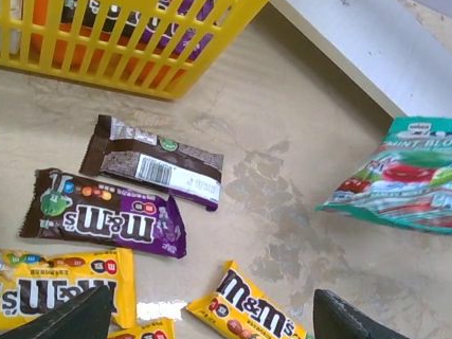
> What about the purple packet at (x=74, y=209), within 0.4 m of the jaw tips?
yes
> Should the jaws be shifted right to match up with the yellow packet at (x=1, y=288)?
no
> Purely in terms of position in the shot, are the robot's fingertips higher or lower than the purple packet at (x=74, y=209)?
The robot's fingertips are lower in the shot.
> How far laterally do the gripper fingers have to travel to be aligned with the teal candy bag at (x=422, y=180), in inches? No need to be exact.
I'd say 7 in to the right.
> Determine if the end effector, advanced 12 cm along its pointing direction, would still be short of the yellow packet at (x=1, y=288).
no
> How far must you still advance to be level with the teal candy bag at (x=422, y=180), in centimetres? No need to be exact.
It's 18 cm.
